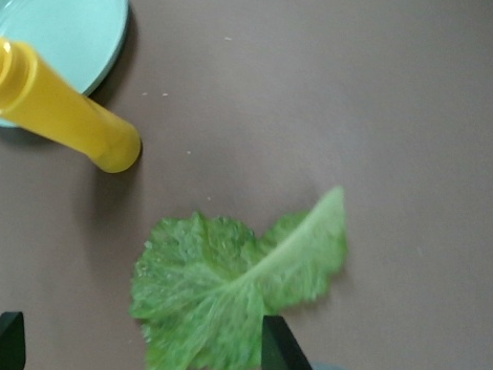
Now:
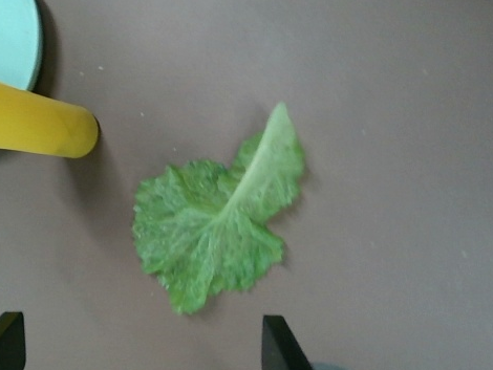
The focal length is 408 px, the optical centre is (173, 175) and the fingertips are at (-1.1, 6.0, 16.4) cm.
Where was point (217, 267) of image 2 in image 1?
[209, 340]
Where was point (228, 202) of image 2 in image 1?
[246, 273]
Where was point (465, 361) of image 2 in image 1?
out of view
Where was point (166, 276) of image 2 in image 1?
[152, 327]
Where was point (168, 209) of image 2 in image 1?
[180, 257]
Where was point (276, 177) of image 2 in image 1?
[307, 265]
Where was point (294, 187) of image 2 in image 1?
[323, 282]
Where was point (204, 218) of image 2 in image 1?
[214, 280]
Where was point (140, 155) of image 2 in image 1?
[171, 192]
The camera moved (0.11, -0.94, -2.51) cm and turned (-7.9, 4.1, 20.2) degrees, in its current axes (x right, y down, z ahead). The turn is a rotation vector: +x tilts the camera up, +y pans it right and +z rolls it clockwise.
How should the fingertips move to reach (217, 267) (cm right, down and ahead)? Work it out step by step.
Same point in image 1: (209, 340)
Lens distortion: small
Without the rotation = (209, 340) rotated by (7.9, -4.1, -20.2) degrees = (222, 262)
Parallax in x = 222 - 217 = 5 px, too small to triangulate
Depth ≈ 31.1 cm
Right of the camera = (x - centre x) · depth / focal length = (217 - 173) · 31.1 / 408 = 3.4 cm
Down from the camera = (y - centre y) · depth / focal length = (267 - 175) · 31.1 / 408 = 7.0 cm
Offset = (right, down, depth) - fingertips = (3.4, 7.0, 31.1) - (-1.1, 6.0, 16.4) = (4.5, 1.0, 14.7) cm
Between the fingers? no
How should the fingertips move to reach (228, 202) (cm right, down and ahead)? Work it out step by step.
Same point in image 1: (246, 273)
Lens distortion: small
Without the rotation = (246, 273) rotated by (7.9, -4.1, -20.2) degrees = (234, 190)
Parallax in y = 190 - 202 = -12 px
Pixels from centre = 190 - 175 = 15 px
Depth = (focal length · move down - pixels from centre · move ahead) / parallax = (408 · (-0.94) - 15 · (-2.51)) / (-12) = (-383.52 - (-37.65)) / (-12) = -345.87 / (-12) = 28.8 cm
Right of the camera = (x - centre x) · depth / focal length = (228 - 173) · 28.8 / 408 = 3.9 cm
Down from the camera = (y - centre y) · depth / focal length = (202 - 175) · 28.8 / 408 = 1.9 cm
Offset = (right, down, depth) - fingertips = (3.9, 1.9, 28.8) - (-1.1, 6.0, 16.4) = (5.0, -4.1, 12.4) cm
Between the fingers? no
